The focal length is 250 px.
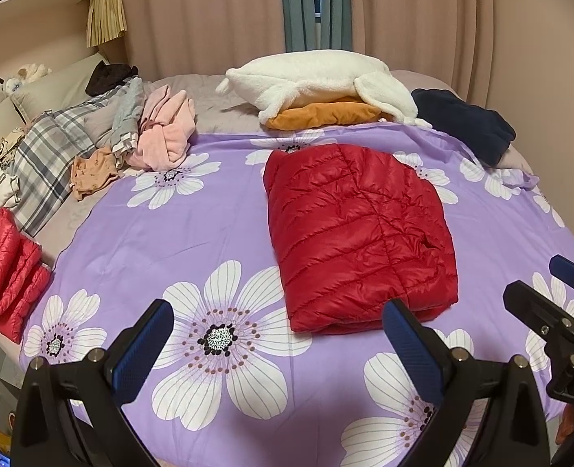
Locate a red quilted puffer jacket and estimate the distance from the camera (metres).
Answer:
[356,232], 0.264 metres

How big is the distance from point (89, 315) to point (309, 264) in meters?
0.366

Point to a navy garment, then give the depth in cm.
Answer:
(467, 124), 49.9 cm

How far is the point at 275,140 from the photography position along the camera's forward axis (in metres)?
0.607

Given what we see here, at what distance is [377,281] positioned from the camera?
231mm

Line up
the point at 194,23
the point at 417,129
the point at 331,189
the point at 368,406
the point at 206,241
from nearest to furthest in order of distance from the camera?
the point at 368,406
the point at 331,189
the point at 206,241
the point at 417,129
the point at 194,23

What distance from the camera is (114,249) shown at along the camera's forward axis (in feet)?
1.336

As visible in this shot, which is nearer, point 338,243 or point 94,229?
point 338,243

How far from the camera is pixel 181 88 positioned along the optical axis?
3.314 feet

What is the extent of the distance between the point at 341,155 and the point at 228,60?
1.217 metres

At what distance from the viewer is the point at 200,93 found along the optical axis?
962mm

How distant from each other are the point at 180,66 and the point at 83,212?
1.102 metres

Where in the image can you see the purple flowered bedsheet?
(182, 228)

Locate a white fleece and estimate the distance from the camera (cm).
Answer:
[316,82], 54.6 cm

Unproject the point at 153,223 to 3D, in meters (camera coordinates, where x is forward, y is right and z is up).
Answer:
(0.454, -0.268, 0.020)

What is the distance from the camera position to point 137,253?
39.8 cm

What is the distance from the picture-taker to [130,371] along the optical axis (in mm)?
65

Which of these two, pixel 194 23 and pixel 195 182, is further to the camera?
pixel 194 23

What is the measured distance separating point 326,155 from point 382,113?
14.41 inches

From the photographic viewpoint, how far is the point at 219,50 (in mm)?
1063

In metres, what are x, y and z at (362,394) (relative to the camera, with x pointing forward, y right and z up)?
(0.229, 0.084, -0.179)
